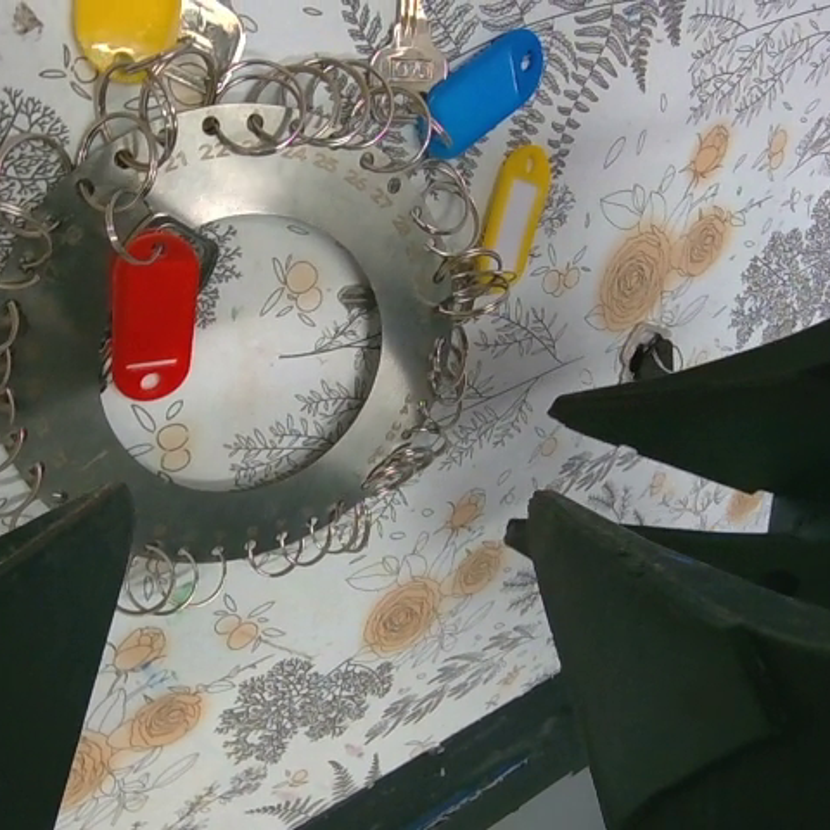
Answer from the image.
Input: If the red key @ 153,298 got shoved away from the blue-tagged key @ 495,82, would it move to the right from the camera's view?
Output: No.
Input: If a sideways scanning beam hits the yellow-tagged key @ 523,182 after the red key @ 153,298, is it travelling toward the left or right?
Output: Right.
